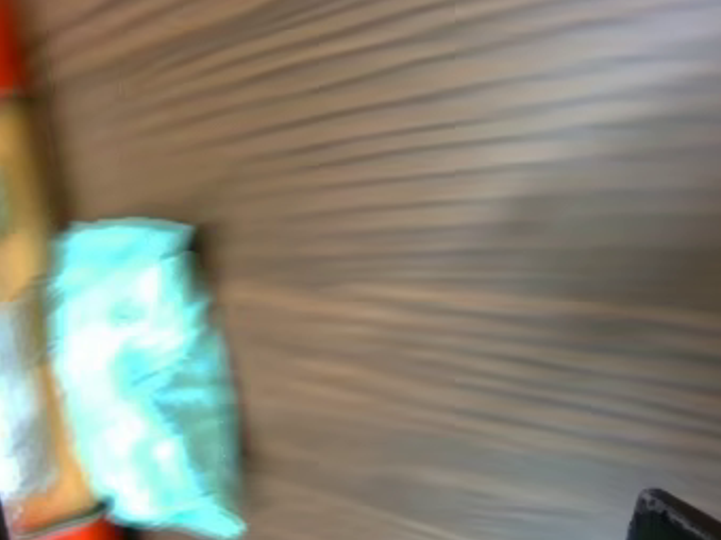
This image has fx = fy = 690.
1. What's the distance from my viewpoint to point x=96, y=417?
0.277 m
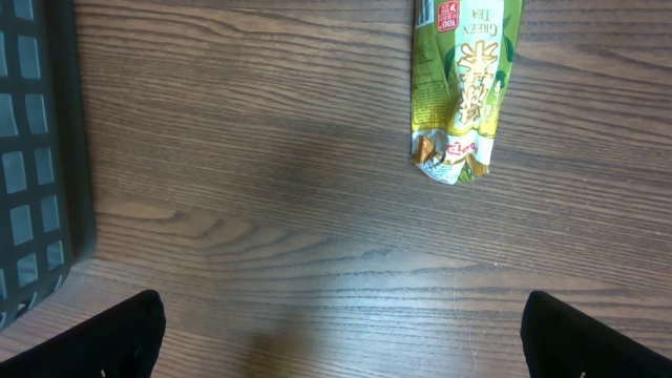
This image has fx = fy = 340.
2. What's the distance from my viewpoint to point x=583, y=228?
0.251 m
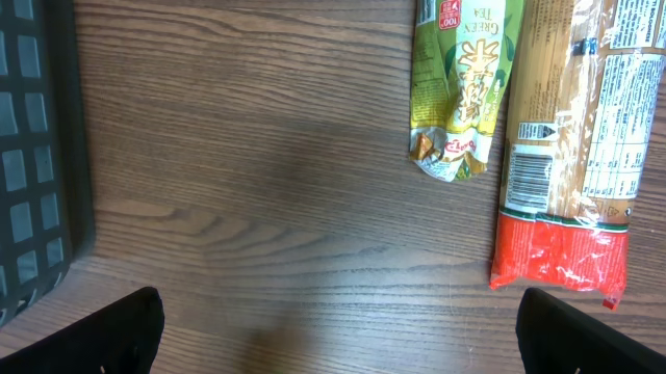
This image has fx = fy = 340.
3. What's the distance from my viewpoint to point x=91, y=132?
0.291 m
